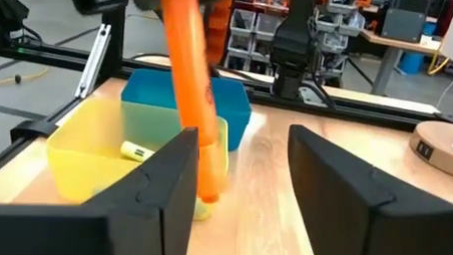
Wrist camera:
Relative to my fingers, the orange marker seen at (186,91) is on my left.
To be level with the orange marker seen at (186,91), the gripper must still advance 3.7 cm.
